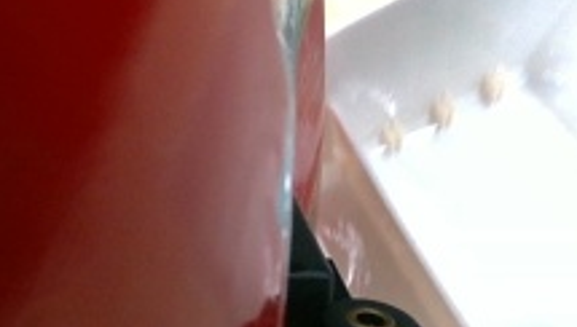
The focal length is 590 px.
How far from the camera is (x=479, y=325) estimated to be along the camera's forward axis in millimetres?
252

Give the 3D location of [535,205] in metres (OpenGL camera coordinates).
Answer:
(0.102, -0.018, -0.270)

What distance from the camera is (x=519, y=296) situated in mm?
255

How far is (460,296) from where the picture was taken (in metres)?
0.258

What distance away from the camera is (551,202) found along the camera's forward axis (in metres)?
0.270

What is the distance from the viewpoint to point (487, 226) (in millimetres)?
269

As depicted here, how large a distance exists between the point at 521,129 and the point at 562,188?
3.1cm

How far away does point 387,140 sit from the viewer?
0.287 meters

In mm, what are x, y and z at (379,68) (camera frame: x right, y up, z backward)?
(35, 39, -249)

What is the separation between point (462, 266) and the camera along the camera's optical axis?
10.35 inches

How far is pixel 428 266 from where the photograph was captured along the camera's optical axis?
0.861ft

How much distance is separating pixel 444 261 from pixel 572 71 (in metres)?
0.102

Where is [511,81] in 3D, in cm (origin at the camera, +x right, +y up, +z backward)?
(9.9, 3.7, -29.1)

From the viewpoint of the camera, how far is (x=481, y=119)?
0.290 meters

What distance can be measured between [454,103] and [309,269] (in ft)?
0.737

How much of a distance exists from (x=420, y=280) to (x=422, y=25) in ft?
0.343
